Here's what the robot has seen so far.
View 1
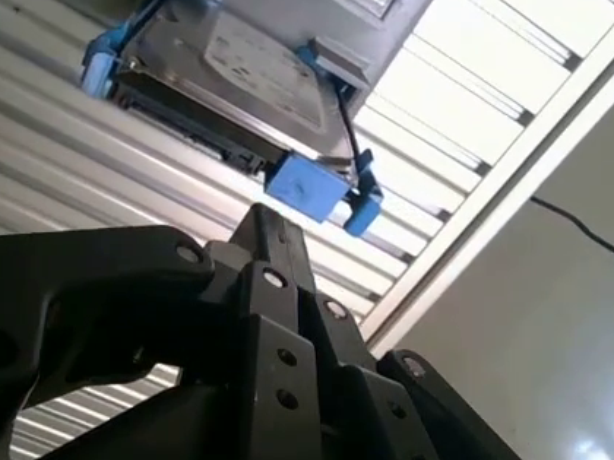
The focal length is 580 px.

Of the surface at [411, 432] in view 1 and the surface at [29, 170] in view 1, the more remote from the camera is the surface at [29, 170] in view 1.
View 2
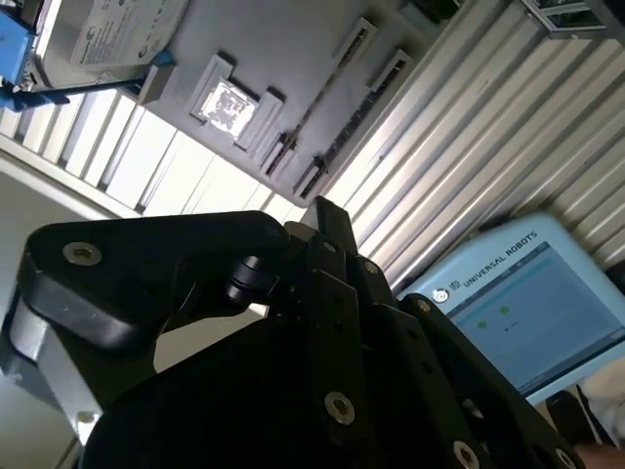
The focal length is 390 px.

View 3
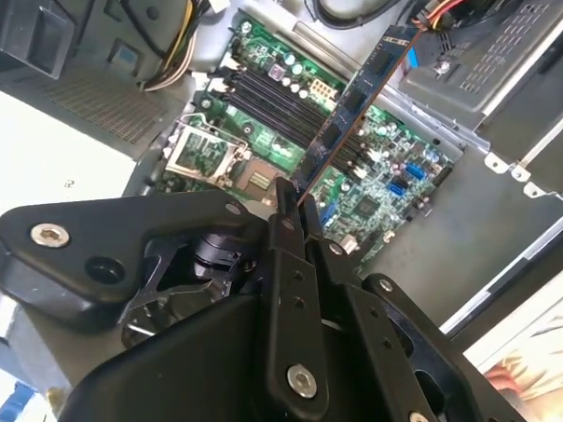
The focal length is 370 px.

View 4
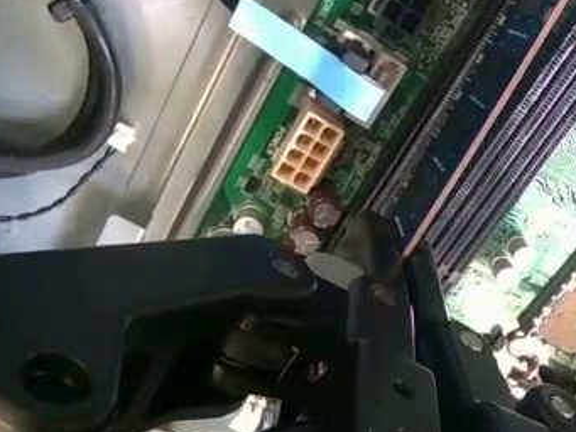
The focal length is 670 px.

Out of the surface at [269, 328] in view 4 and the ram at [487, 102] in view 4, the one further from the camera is the ram at [487, 102] in view 4.
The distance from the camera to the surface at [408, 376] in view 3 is 7 centimetres.
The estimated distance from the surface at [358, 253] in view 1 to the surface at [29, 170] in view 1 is 23 centimetres.
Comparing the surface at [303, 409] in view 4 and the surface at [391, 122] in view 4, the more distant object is the surface at [391, 122] in view 4.
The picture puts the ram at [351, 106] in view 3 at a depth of 14 centimetres.
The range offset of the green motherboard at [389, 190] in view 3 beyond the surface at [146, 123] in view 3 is 12 centimetres.
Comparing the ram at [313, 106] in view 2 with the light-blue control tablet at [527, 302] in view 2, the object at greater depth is the light-blue control tablet.
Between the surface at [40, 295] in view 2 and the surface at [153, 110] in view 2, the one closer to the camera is the surface at [40, 295] in view 2.
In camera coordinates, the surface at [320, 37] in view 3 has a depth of 32 centimetres.
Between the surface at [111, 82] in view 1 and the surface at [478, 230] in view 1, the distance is 29 centimetres.
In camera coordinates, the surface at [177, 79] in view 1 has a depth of 20 centimetres.
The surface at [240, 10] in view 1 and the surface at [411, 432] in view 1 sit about 28 centimetres from each other.
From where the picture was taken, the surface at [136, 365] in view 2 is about 7 centimetres away.
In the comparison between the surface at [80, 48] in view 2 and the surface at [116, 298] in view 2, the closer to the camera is the surface at [116, 298] in view 2.
